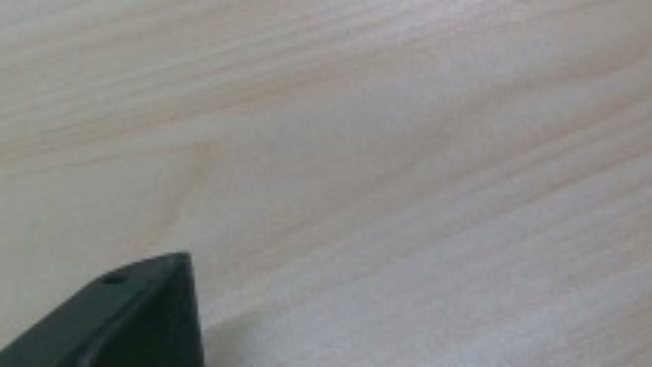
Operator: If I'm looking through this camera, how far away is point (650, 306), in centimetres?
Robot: Point (650, 306) sits about 10.6 cm away.
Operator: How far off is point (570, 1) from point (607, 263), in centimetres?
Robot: Around 6.3 cm.
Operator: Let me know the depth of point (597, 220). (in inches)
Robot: Its depth is about 4.6 in.
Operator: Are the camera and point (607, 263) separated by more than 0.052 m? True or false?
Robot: True.
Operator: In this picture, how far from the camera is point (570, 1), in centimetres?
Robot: 14.3 cm, roughly.
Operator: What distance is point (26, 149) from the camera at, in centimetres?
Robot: It's roughly 14.0 cm from the lens.
